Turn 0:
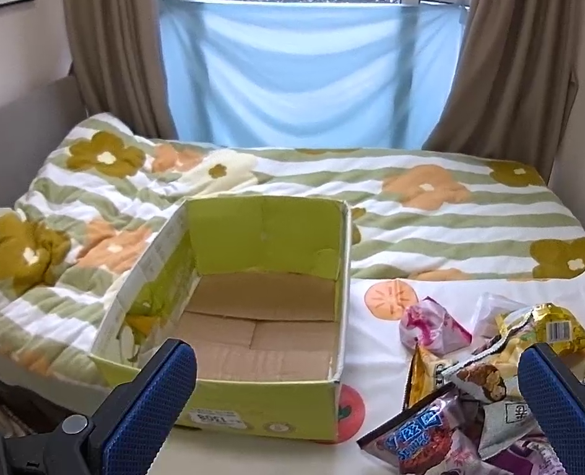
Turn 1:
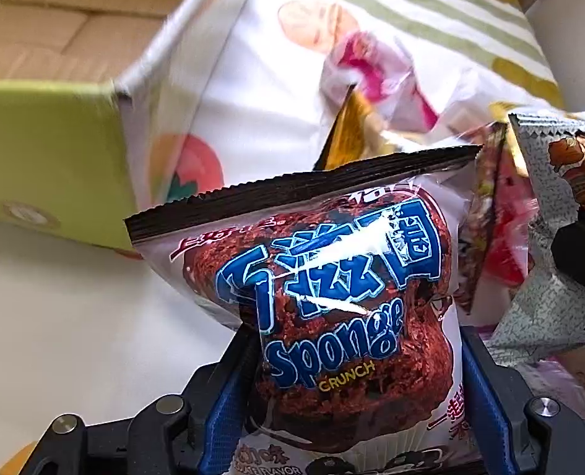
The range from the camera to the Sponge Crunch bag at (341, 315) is 0.08 m.
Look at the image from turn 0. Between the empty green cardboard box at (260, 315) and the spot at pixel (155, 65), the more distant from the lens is the spot at pixel (155, 65).
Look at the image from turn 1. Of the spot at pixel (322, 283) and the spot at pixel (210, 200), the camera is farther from the spot at pixel (210, 200).
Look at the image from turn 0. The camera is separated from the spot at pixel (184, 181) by 1.34 m.
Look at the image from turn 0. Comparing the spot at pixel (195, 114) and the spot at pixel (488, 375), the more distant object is the spot at pixel (195, 114).
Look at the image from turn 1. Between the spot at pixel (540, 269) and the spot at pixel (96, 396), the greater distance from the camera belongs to the spot at pixel (96, 396).
